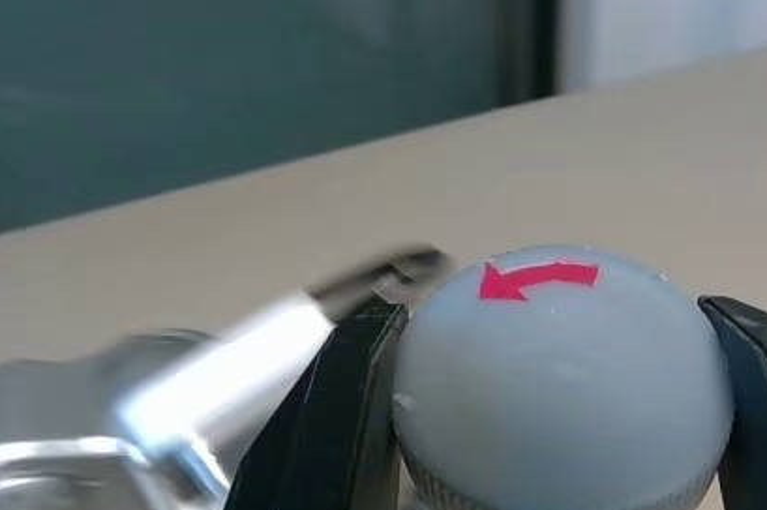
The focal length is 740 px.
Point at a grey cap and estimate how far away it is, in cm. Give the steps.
Position in the image: (561, 398)
Edges: (392, 404), (732, 404)
Size in pixels = 732 - 392 = 340 px
True size ~ 4.9 cm
Depth = focal length * true size / size in pixels = 740 * 4.9 / 340 = 10.7 cm
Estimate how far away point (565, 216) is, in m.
0.683
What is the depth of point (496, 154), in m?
0.798
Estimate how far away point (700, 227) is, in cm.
65.9
